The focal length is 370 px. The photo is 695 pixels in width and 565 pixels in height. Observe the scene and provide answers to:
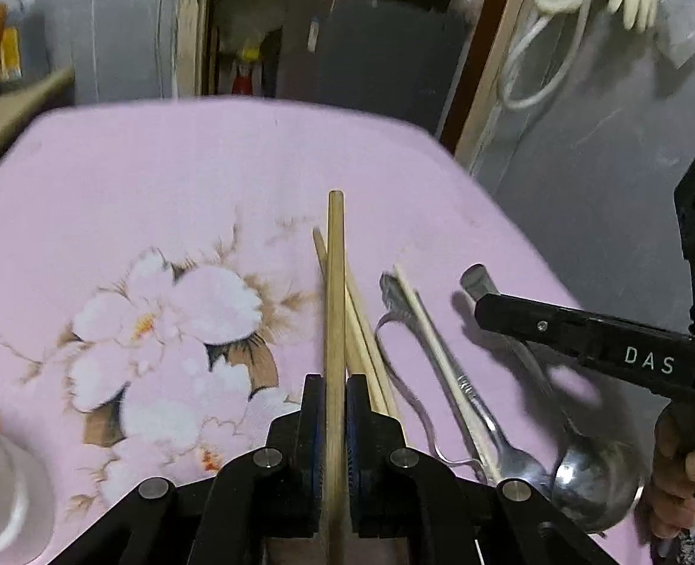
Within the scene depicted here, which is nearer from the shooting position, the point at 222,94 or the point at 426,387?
the point at 426,387

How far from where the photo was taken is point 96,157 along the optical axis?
23.9 cm

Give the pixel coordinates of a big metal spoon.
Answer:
(595, 478)

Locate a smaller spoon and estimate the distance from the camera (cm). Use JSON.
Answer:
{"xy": [511, 463], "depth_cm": 14.3}

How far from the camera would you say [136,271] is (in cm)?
17.5

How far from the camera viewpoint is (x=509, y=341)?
0.633ft

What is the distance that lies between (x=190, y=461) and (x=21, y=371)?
3.92 inches

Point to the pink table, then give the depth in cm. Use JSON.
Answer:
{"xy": [120, 177], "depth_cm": 22.7}

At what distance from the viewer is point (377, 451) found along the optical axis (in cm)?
8.1

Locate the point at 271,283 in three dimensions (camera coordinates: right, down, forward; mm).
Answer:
(-40, 0, 192)

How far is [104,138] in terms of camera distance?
0.847 feet

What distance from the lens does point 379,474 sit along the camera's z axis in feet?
0.241

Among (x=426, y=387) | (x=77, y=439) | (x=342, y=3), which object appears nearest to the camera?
(x=77, y=439)

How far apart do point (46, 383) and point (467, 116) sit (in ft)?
3.301

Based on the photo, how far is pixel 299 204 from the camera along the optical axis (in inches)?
9.59

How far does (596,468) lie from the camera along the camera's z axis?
0.138m

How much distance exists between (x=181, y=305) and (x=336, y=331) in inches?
3.33

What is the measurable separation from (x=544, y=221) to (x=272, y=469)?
935mm

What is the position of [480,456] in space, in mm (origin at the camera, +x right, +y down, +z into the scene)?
(61, 78, 145)

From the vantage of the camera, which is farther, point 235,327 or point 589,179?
point 589,179
